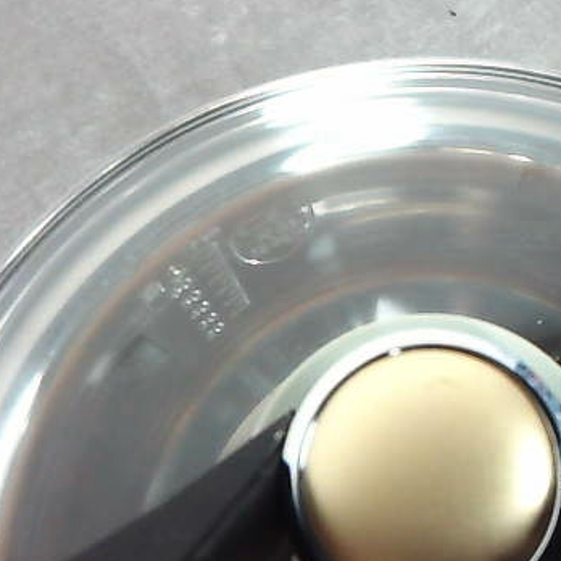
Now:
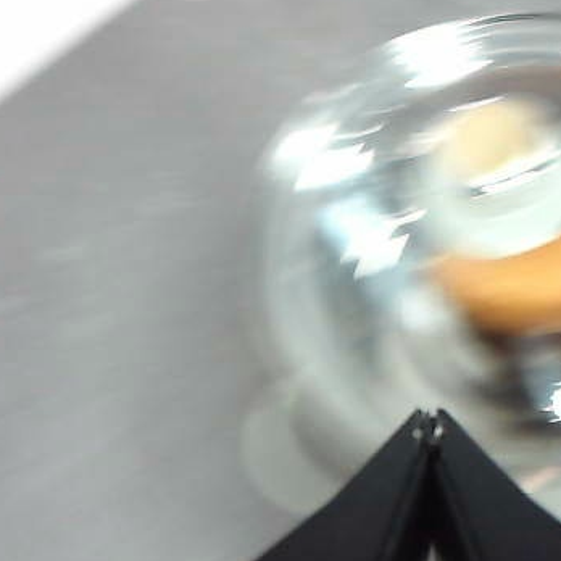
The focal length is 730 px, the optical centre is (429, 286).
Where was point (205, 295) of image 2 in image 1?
out of view
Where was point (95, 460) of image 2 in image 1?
out of view
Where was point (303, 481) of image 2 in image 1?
out of view
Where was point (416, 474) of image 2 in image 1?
on the gripper
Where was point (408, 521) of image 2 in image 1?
on the gripper
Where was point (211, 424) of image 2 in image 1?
out of view
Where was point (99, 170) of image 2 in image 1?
out of view
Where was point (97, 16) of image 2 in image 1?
out of view
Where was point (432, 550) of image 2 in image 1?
on the gripper
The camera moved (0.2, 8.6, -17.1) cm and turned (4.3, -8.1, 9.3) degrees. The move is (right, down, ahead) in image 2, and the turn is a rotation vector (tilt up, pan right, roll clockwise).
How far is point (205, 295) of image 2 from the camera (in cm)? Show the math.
Same point in image 1: out of view, so can't triangulate
Depth ≈ 52.1 cm
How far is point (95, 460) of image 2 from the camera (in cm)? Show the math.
Same point in image 1: out of view, so can't triangulate
Depth ≈ 47.8 cm
